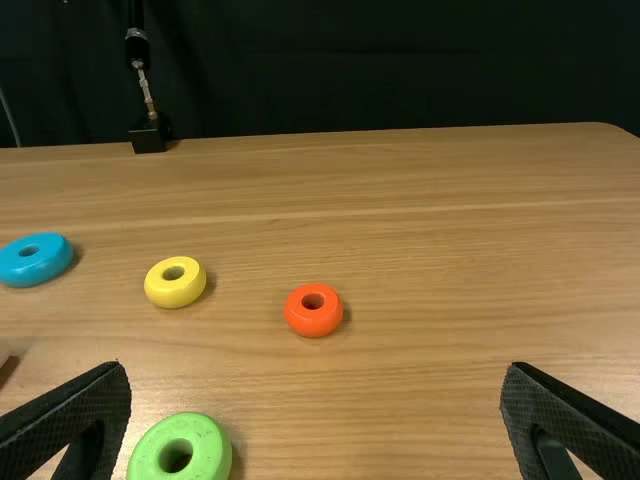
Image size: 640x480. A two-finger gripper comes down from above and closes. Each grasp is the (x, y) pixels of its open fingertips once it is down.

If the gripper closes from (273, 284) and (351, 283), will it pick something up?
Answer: No

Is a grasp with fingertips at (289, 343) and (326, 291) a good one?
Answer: Yes

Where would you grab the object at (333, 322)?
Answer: [[271, 320], [357, 315]]

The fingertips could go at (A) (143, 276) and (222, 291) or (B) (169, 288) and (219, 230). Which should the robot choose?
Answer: A

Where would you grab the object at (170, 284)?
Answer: [[135, 303], [218, 274]]

